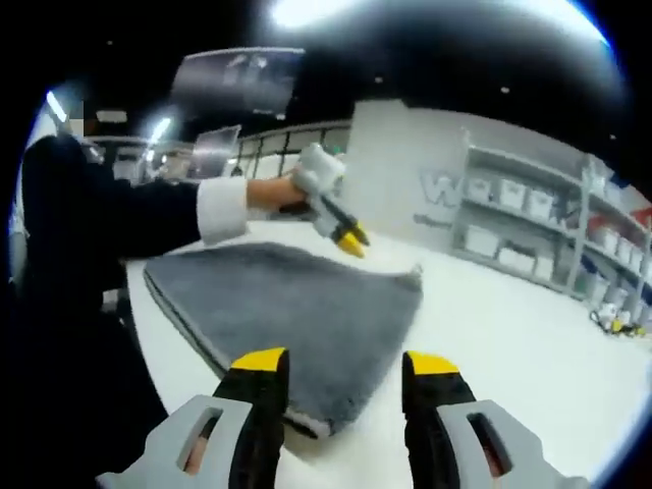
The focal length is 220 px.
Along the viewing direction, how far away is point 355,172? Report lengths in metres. 3.060 m or so.
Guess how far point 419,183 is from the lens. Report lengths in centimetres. About 266.8 cm.
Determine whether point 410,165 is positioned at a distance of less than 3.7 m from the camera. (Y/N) Y.
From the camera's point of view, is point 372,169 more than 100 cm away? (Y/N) Y.
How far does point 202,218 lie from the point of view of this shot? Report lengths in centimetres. I'd estimate 31.6 cm.
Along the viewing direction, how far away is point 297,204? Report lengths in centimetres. The depth is 36.4 cm.
